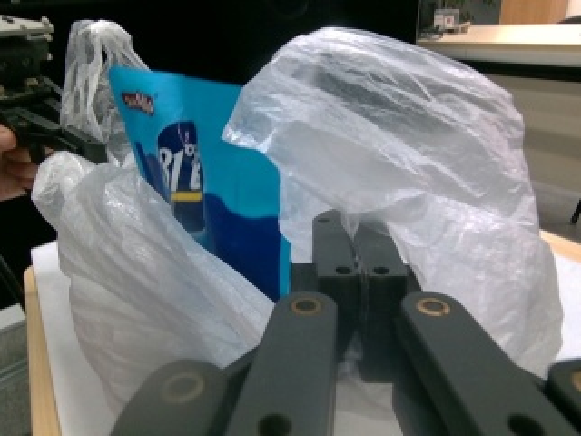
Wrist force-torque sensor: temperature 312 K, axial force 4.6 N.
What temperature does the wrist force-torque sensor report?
312 K
How far does the bag at column 396, row 137 lie from the point of view of this shot? Use centimeters. Digits only.
13.5
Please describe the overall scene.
A dark gripper is holding part of a translucent plastic bag, with a blue packet inside its opening. The bag rests on a white surface with a wooden edge, and another mechanical device and a person's hand appear at the left. A pale counter stands in the background on the right.
Compute the depth of the packet at column 198, row 182 in camera coordinates. Use centimeters. Digits only.
21.3
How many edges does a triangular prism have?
Nine edges
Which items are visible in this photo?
A translucent plastic bag, a blue packet, dark gripper fingers, part of another mechanical device, part of a person's hand and a pale counter are visible.
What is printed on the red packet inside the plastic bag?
The packet is blue rather than red, and it bears a dark blue graphic with white markings and a small logo near the top.
